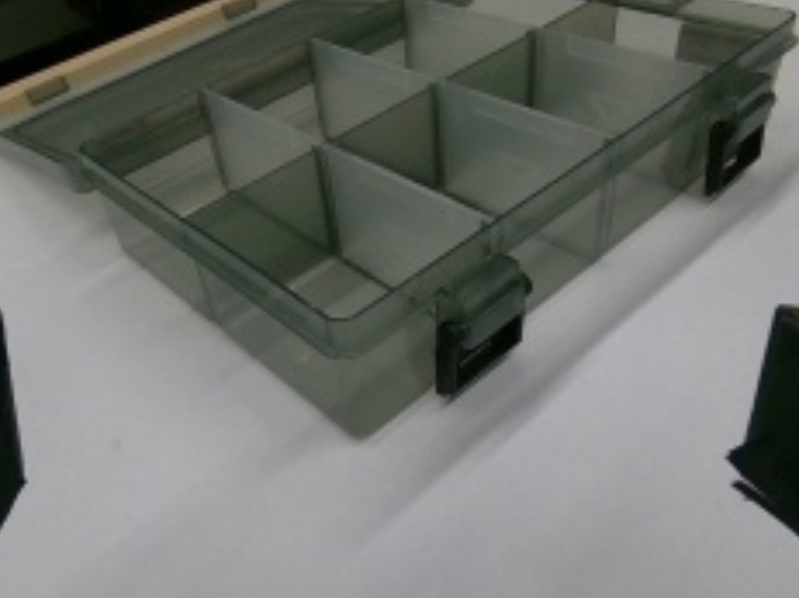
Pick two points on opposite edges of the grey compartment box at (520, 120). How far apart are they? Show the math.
Physical span ≈ 21.5 cm
Edge pixels: (160, 279), (774, 9)
Span in the image = √((774 − 160)² + (279 − 9)²) = 671 px
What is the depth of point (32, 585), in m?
0.170
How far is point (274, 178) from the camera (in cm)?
21.0
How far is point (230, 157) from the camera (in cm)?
26.3
